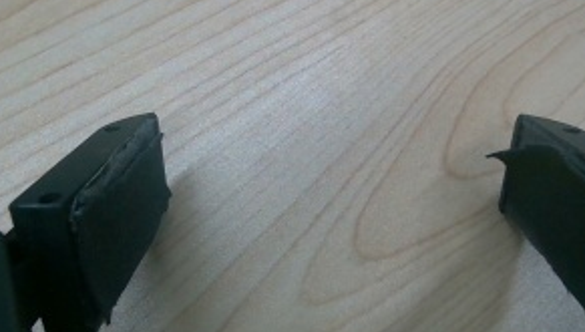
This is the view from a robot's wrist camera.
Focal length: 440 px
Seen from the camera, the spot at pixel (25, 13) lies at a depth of 0.126 m.
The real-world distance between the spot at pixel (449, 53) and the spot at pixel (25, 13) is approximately 0.122 m.
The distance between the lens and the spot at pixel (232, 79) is 0.116 m.
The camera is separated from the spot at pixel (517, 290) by 0.096 m.
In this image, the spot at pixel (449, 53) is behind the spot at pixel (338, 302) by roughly 0.023 m.
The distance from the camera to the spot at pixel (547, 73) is 0.115 m.
